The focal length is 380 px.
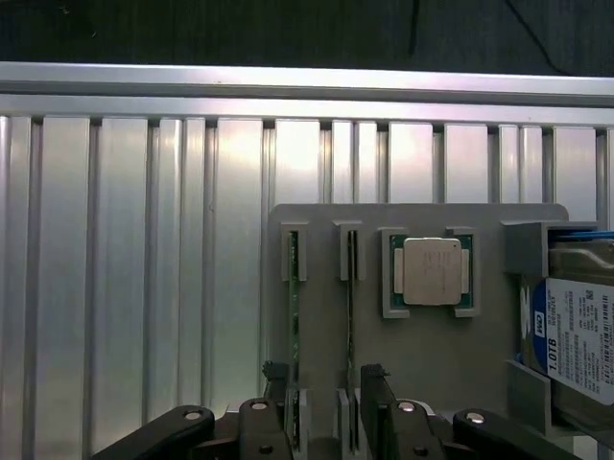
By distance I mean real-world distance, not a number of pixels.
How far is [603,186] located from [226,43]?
109.9 centimetres

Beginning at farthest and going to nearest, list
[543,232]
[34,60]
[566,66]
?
[566,66], [34,60], [543,232]

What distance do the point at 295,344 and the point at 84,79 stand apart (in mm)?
230

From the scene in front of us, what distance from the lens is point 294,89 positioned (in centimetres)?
26.5

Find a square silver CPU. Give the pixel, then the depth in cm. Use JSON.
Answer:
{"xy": [433, 272], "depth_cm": 24.2}

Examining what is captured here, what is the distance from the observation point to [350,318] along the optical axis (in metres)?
0.25

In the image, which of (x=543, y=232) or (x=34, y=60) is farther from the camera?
(x=34, y=60)

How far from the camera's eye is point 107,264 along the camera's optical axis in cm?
25.6

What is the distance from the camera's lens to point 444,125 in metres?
0.27

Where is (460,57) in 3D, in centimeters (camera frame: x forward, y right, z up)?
(115.9, 47.6, 55.0)

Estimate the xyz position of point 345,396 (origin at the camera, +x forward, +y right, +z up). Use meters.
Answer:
(0.242, 0.025, -0.104)

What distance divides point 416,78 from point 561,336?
0.19 metres

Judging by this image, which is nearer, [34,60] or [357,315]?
[357,315]

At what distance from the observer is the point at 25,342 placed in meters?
0.25

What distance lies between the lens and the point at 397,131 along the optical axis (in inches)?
10.46

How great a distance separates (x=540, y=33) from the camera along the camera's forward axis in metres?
1.18

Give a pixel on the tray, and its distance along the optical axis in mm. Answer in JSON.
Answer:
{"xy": [423, 356], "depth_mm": 253}

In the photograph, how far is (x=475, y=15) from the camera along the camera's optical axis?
1170 millimetres

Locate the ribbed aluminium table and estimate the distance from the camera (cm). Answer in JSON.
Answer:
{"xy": [126, 268], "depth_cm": 25.6}

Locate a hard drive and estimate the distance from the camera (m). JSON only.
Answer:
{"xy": [576, 335], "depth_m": 0.202}

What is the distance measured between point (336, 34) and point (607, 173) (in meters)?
1.04
